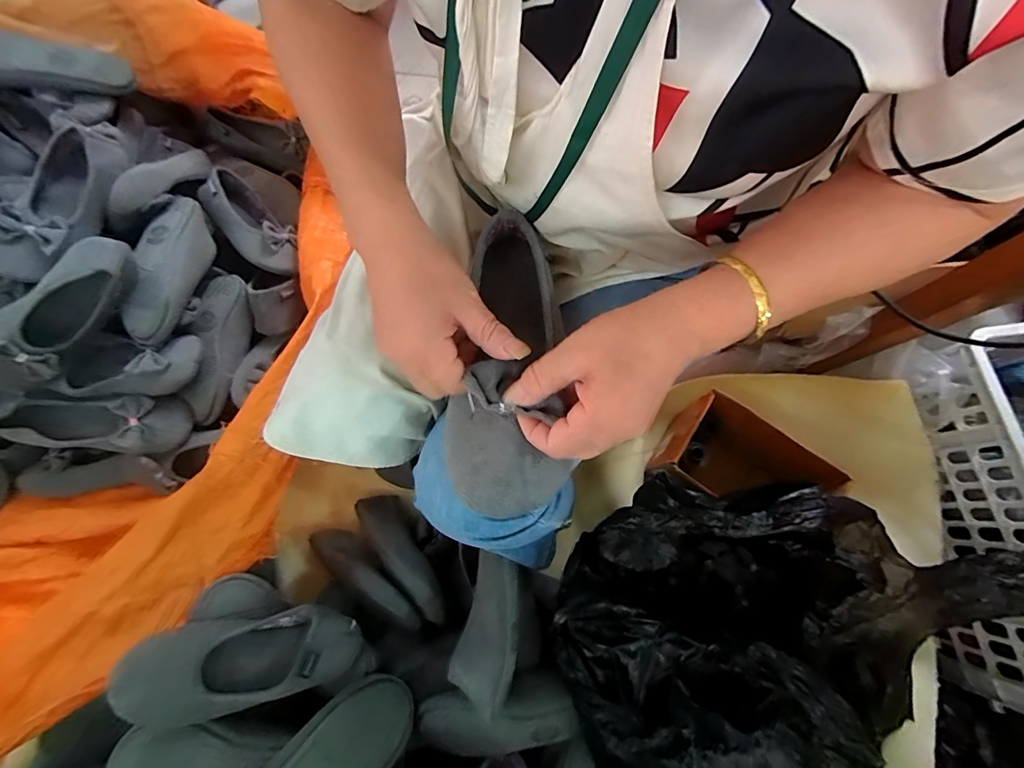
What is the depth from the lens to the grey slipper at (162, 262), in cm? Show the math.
Edge pixels: (200, 204), (126, 331)
Real size parallel to the image plane ≈ 22.1 cm
Apparent size = sqrt((200 - 126)^2 + (331 - 204)^2) = 147 px
Focal length ≈ 440 px
Depth = focal length * real size / apparent size = 440 * 22.1 / 147 = 66.1 cm
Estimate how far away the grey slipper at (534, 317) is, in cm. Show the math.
Edge pixels: (495, 215), (523, 516)
Real size parallel to the image plane ≈ 22.8 cm
Apparent size = sqrt((523 - 495)^2 + (516 - 215)^2) = 302 px
Depth = focal length * real size / apparent size = 440 * 22.8 / 302 = 33.2 cm
